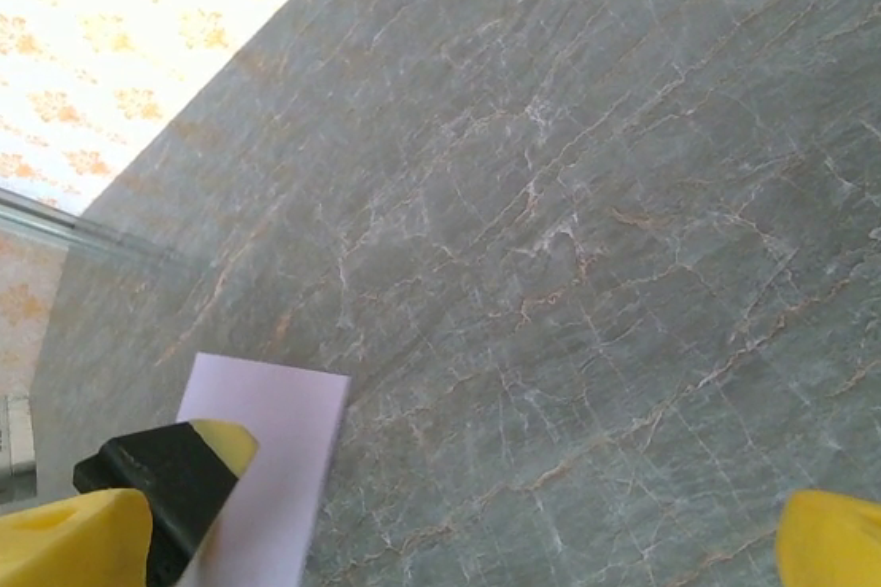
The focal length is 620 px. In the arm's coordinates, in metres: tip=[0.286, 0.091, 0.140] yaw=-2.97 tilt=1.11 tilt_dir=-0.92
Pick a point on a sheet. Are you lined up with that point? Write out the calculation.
Sheet: at (267, 482)
Where the gripper would land, going straight down: (768, 554)
Error right in the picture ≈ -0.264 m
Error up in the picture ≈ 0.048 m
Picture right, in the arm's axes = (cos(yaw), sin(yaw)) = (cos(-2.97), sin(-2.97)) = (-0.985, -0.171)
Picture up, in the arm's axes = (-sin(yaw), cos(yaw)) = (0.171, -0.985)
Move = error right × picture right + error up × picture up = -0.264 × (-0.985, -0.171) + 0.048 × (0.171, -0.985) = (0.268, -0.002) m
New position = tip + move = (0.286, 0.091) + (0.268, -0.002) = (0.554, 0.089) m
Distance to move = √(0.268² + (-0.002)²) = 0.268 m
Lined up (within 0.02 m)? 0.268 ≥ 0.02, so no
